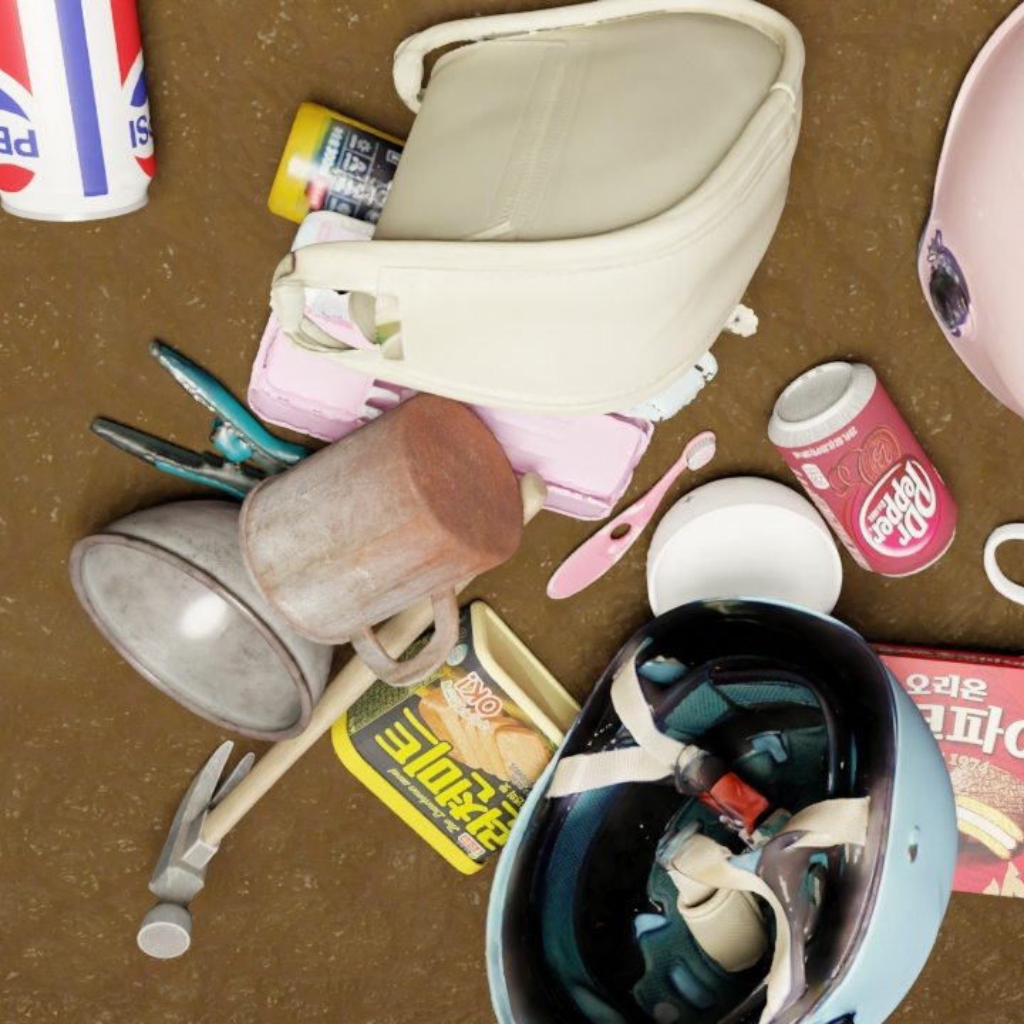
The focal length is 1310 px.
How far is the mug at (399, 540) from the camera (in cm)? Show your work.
Edge pixels: (279, 614), (520, 479)
Physical span ≈ 13.1 cm
Span in pixels = √((520 - 279)² + (614 - 479)²) = 276 px
Depth = focal length · physical span / span in pixels = 1310 · 13.1 / 276 = 62.2 cm
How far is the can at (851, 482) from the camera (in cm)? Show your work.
Edge pixels: (801, 374), (924, 570)
Physical span ≈ 12.4 cm
Span in pixels = √((924 - 801)² + (570 - 374)²) = 231 px
Depth = focal length · physical span / span in pixels = 1310 · 12.4 / 231 = 70.3 cm
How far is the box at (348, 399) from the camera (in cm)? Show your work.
Edge pixels: (290, 246), (704, 384)
Physical span ≈ 21.5 cm
Span in pixels = √((704 - 290)² + (384 - 246)²) = 436 px
Depth = focal length · physical span / span in pixels = 1310 · 21.5 / 436 = 64.6 cm
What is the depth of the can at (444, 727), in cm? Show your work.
Edge pixels: (540, 661), (390, 811)
Physical span ≈ 12.3 cm
Span in pixels = √((540 - 390)² + (811 - 661)²) = 212 px
Depth = focal length · physical span / span in pixels = 1310 · 12.3 / 212 = 76.0 cm
